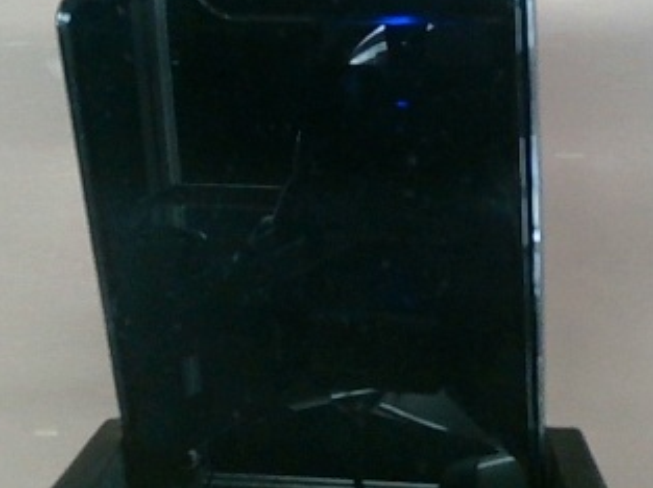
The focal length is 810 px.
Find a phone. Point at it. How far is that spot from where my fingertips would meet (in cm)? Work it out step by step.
Where the fingertips would meet: pixel (350, 455), depth: about 16.4 cm
Phone: pixel (307, 138), depth: about 11.6 cm
Forward = object depth - fingertip depth = 11.6 - 16.4 = -4.8 cm
Right of the fingertips: about -0.3 cm
Down from the fingertips: about -6.3 cm
Straight-line distance = sqrt(forward^2 + right^2 + down^2) = sqrt((-4.8)^2 + (-0.3)^2 + (-6.3)^2) = 7.9 cm
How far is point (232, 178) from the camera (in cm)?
11.8
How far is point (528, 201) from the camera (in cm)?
11.7
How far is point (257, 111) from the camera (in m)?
0.116
